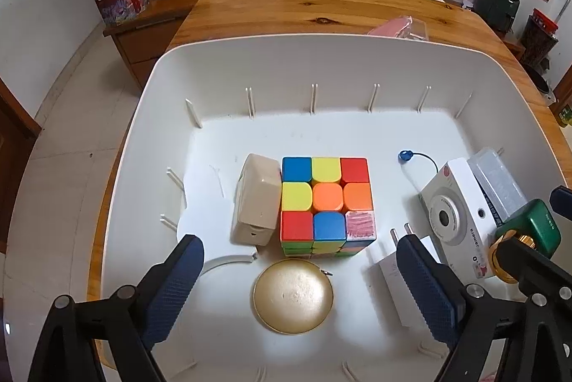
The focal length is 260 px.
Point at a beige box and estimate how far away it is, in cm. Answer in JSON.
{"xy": [255, 207], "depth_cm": 14.9}
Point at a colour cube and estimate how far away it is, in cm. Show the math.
Location: (327, 203)
Opposite edges: (281, 206), (372, 206)
Apparent size = 372 - 281 = 91 px
Actual size ~ 5.4 cm
Depth = focal length * actual size / apparent size = 260 * 5.4 / 91 = 15.4 cm
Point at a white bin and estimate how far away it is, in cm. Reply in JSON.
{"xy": [297, 63], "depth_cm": 20.1}
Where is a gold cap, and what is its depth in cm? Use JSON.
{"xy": [503, 264], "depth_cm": 10.8}
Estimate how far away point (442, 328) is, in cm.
6.2
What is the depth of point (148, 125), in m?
0.152
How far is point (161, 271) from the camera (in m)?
0.078
